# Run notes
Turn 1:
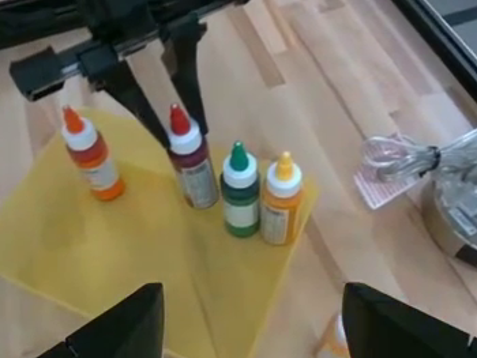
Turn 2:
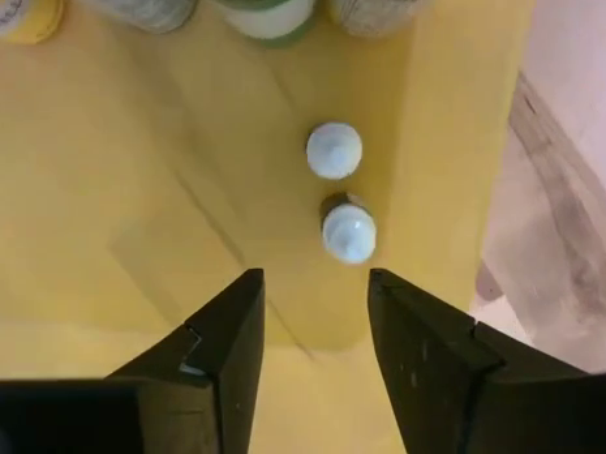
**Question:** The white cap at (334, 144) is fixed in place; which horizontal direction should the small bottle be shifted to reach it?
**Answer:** right

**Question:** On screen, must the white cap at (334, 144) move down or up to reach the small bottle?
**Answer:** up

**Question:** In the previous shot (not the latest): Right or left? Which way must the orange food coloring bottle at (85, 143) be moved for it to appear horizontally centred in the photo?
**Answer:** right

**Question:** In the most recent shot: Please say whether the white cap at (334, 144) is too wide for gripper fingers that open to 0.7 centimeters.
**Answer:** yes

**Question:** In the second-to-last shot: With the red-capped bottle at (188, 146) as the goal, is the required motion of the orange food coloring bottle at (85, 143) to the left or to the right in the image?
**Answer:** right

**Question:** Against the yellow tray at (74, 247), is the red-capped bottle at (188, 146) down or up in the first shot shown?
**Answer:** up

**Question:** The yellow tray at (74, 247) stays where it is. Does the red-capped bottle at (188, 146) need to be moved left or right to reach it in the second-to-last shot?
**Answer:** left

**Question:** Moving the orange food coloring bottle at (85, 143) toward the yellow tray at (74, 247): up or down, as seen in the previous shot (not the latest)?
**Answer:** down

